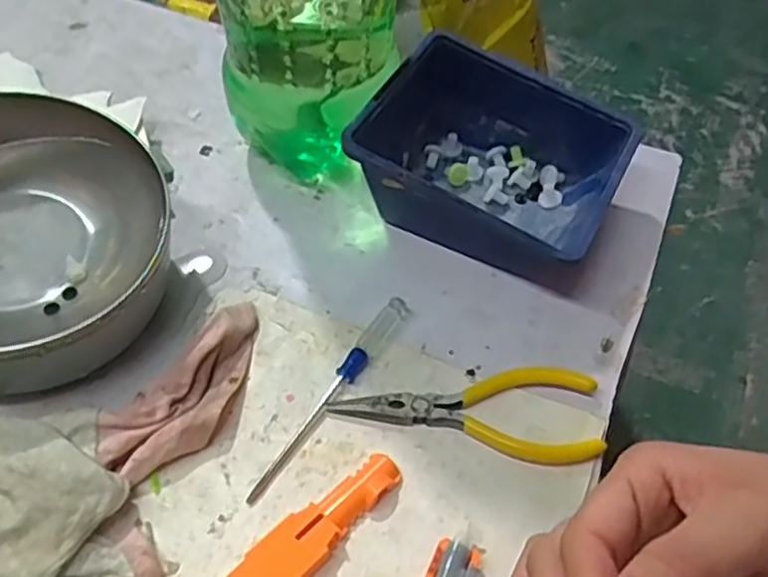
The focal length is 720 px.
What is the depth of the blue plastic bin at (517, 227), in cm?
42.1
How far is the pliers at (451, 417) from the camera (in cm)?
35.0
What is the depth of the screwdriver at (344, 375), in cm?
35.5
